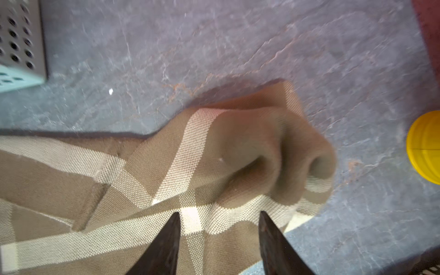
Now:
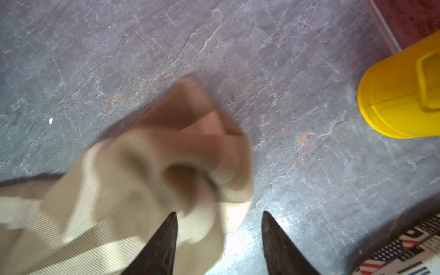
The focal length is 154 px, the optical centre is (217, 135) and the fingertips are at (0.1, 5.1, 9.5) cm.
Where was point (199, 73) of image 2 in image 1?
[266, 81]
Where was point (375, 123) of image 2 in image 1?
[420, 166]
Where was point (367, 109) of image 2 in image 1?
[415, 152]
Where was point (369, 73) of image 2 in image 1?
[423, 119]
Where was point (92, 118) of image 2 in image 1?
[153, 99]
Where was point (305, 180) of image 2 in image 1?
[346, 203]
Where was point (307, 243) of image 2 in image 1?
[338, 260]
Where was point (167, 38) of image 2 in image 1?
[240, 40]
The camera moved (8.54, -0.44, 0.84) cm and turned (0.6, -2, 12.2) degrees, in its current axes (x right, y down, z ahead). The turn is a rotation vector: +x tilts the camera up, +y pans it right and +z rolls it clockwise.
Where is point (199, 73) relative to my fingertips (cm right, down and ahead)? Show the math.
Same point in image 1: (266, 81)
Lens distortion: small
Corrected for the turn = (266, 81) rotated by (-0.6, 2, -12.2) degrees = (259, 72)
Parallax in x = 259 − 199 = 60 px
Pixels from centre = 259 − 217 = 42 px
Depth = (focal length × move right − pixels from centre × move ahead) ÷ parallax = (154 × 8.54 − 42 × 0.84) ÷ 60 = (1315.16 − 35.28) ÷ 60 = 1279.88 ÷ 60 = 21.3 cm
Right of the camera ≈ -2.4 cm
Down from the camera ≈ -8.0 cm
Offset = (right, down, depth) − fingertips = (-2.4, -8.0, 21.3) − (0.1, 5.1, 9.5) = (-2.5, -13.1, 11.8) cm
If I closed now, would that point be between the fingertips? no
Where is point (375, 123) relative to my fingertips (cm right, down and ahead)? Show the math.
Same point in image 1: (420, 166)
Lens distortion: small
Corrected for the turn = (420, 166) rotated by (-0.6, 2, -12.2) degrees = (438, 123)
Parallax in x = 438 − 375 = 63 px
Pixels from centre = 438 − 217 = 221 px
Depth = (focal length × move right − pixels from centre × move ahead) ÷ parallax = (154 × 8.54 − 221 × 0.84) ÷ 63 = (1315.16 − 185.64) ÷ 63 = 1129.52 ÷ 63 = 17.9 cm
Right of the camera = (x − centre x) × depth ÷ focal length = (375 − 217) × 17.9 ÷ 154 = 18.4 cm
Down from the camera = (y − centre y) × depth ÷ focal length = (123 − 135) × 17.9 ÷ 154 = -1.4 cm
Offset = (right, down, depth) − fingertips = (18.4, -1.4, 17.9) − (0.1, 5.1, 9.5) = (18.3, -6.5, 8.4) cm
If I closed now, would that point be between the fingertips? no
